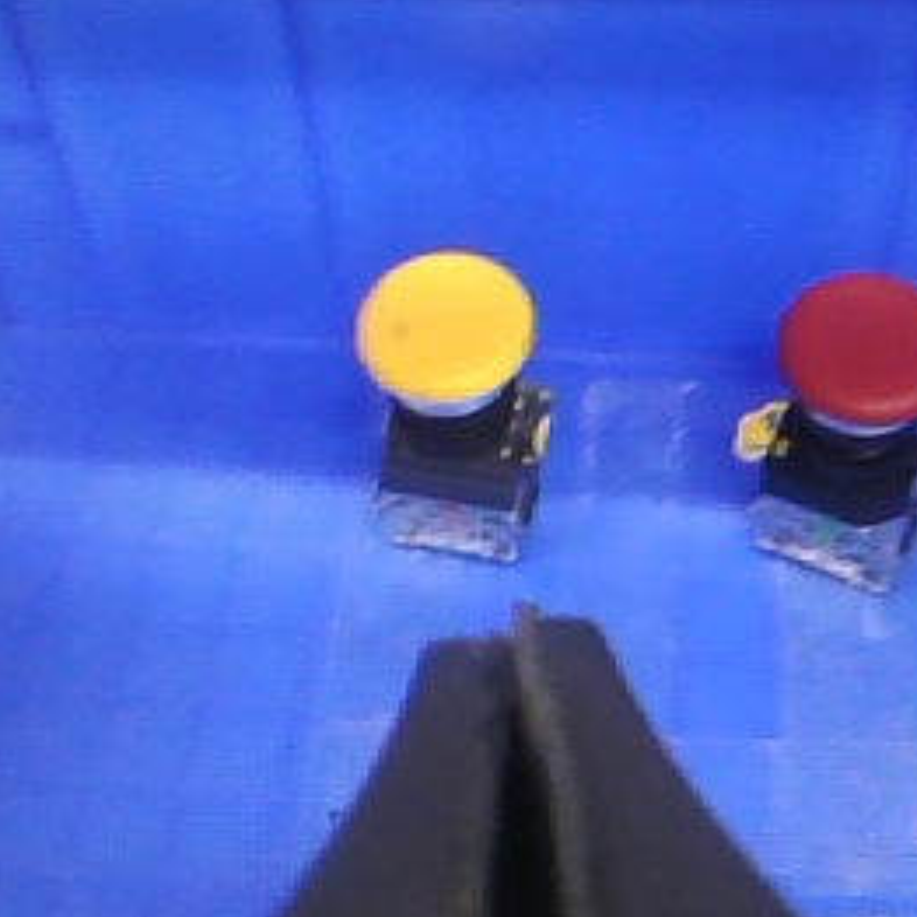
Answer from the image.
<question>In a horizontally flipped copy of this photo, which side would the red button @ <869, 344> be on compared with the yellow button @ <442, 330>, right or left?</question>
<answer>left</answer>
<question>If columns are counted from the image's right edge, is the red button @ <869, 344>'s column number minus the yellow button @ <442, 330>'s negative or positive?</question>
<answer>negative</answer>
